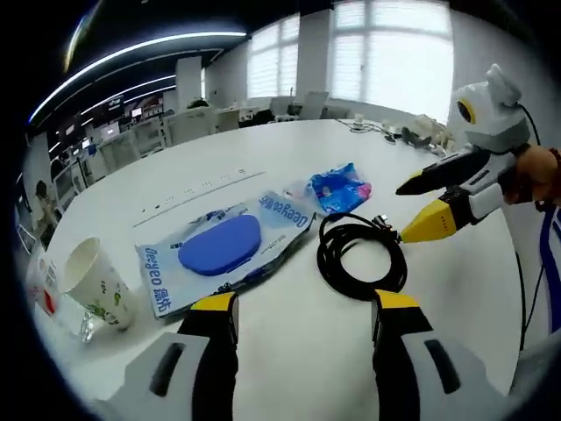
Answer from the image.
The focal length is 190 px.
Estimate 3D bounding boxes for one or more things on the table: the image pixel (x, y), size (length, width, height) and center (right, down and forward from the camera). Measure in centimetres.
- coiled black cable: [333, 244]; [10.4, 10.3, 1.5]; [9.2, 5.1, 18.9] cm

